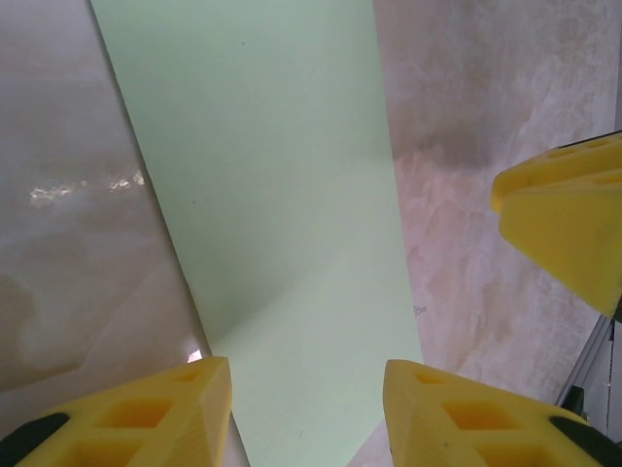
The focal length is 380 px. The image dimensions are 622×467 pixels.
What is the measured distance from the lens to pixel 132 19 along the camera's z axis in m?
0.082

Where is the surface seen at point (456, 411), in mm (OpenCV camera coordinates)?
(28, 32, 70)

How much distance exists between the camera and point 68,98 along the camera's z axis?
75 millimetres

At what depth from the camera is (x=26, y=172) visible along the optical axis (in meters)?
0.072

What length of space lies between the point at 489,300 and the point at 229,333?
18.6cm

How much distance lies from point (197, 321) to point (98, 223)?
0.115ft

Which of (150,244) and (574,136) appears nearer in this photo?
(150,244)

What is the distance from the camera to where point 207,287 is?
10.1cm

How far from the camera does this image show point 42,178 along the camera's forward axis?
0.242 feet

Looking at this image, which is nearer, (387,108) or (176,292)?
(176,292)

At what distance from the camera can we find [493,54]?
0.669ft

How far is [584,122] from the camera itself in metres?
0.348

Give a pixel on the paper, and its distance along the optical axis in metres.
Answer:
(272,195), 0.113 metres

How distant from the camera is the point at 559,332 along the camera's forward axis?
36.1 cm

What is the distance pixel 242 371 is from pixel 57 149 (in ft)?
0.243

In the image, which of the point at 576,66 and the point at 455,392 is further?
the point at 576,66

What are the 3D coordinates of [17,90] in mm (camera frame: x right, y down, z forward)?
(-53, -27, 70)

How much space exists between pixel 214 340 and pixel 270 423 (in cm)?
3.9
